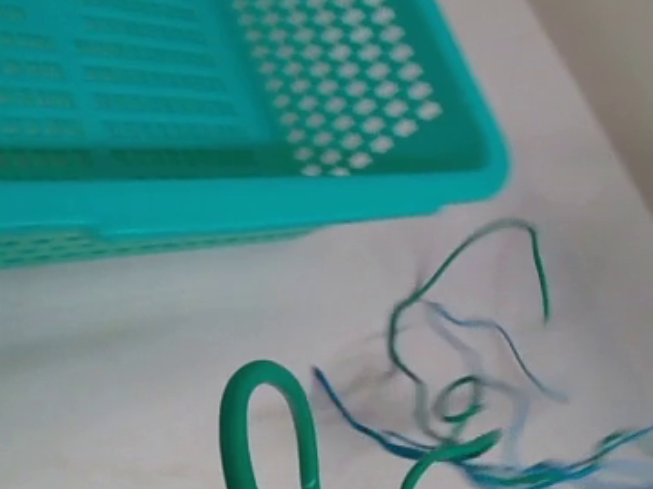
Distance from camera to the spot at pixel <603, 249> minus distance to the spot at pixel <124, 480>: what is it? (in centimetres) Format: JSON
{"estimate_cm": 31.1}
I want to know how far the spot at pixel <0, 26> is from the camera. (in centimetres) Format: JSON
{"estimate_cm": 31.1}
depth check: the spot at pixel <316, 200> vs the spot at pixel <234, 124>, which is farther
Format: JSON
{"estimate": "spot at pixel <234, 124>"}
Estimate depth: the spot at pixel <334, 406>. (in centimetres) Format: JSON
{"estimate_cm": 32.6}
